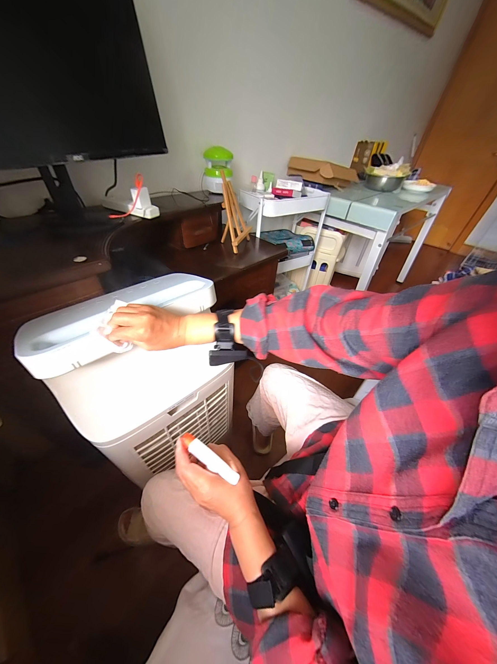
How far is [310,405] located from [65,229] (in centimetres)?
78.3

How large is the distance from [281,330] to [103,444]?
383 millimetres

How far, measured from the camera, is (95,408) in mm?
408

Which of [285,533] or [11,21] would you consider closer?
[285,533]

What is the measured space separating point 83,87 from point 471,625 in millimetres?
1142

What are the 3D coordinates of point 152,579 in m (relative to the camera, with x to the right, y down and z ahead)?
(-0.345, 0.879, 0.753)

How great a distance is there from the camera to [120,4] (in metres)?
0.512

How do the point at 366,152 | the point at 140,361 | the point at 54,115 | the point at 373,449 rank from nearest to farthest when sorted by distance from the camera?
the point at 373,449 → the point at 140,361 → the point at 54,115 → the point at 366,152

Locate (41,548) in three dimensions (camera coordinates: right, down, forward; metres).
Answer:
(-0.683, 0.711, 0.688)

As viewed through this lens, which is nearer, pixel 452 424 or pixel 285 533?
pixel 452 424

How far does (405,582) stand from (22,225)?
3.619 ft

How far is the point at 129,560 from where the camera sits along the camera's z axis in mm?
770

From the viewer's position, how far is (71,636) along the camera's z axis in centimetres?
55.0

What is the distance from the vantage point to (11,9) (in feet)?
1.624

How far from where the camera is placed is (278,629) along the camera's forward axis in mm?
220

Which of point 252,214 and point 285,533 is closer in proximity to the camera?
point 285,533

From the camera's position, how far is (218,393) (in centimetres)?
58.1

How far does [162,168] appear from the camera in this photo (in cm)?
113.1

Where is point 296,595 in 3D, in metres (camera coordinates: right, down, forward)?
(0.055, 0.305, 0.250)

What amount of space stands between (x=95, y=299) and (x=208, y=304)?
0.268 metres

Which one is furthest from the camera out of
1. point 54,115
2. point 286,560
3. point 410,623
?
point 54,115

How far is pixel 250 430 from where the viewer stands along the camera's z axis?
112.7 centimetres

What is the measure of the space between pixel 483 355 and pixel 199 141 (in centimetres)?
128.6
